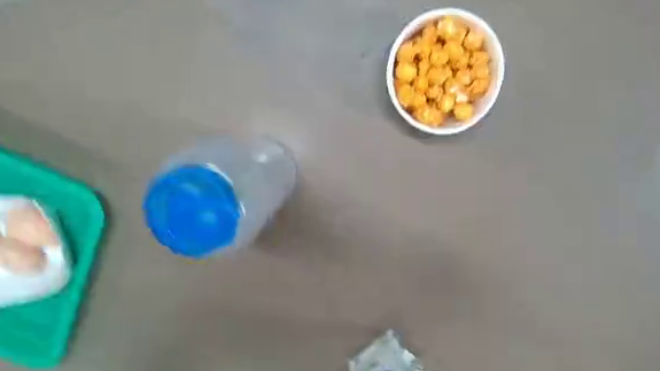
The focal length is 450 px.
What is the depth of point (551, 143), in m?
0.519
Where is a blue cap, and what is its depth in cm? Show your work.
Pixel: (191, 202)
Endpoints: (151, 228), (234, 192)
Size in the image = sqrt((234 - 151)**2 + (228 - 192)**2) = 90 px
True size ~ 6.3 cm
Distance from the camera = focal length * true size / size in the image = 450 * 6.3 / 90 = 31.5 cm
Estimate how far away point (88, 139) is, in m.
0.525
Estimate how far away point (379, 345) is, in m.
0.575
